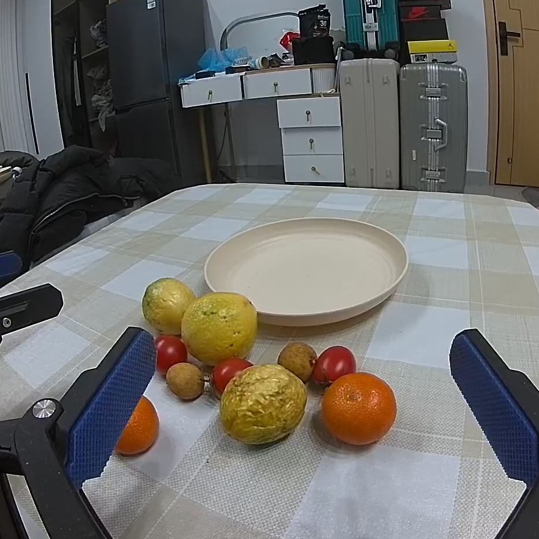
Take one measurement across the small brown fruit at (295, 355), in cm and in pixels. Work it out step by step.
Real size ≈ 2.4 cm
Endpoints: (284, 347), (313, 368)
Apparent size = sqrt((313 - 284)^2 + (368 - 347)^2) = 36 px
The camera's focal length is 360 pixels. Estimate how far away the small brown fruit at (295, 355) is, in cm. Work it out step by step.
Distance from the camera = focal length * real size / apparent size = 360 * 2.4 / 36 = 24.0 cm
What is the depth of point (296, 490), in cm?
15.7
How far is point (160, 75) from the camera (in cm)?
251.7
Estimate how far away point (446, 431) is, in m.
0.182
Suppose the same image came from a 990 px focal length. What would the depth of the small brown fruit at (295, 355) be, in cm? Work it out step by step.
Distance from the camera = focal length * real size / apparent size = 990 * 2.4 / 36 = 66.0 cm
